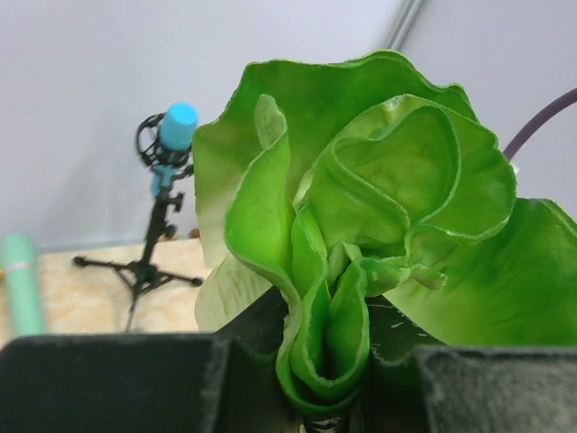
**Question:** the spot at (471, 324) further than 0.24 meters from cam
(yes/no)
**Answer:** No

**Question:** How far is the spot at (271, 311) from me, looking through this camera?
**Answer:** The spot at (271, 311) sits about 9.1 centimeters away.

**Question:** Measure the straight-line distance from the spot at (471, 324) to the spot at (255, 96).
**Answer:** ~10.4 centimeters

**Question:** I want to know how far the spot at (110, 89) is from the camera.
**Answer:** It's roughly 57.4 centimeters from the lens.

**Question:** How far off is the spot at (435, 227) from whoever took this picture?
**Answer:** Roughly 10.8 centimeters from the viewpoint.

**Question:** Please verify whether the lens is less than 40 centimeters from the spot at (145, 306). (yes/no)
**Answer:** No

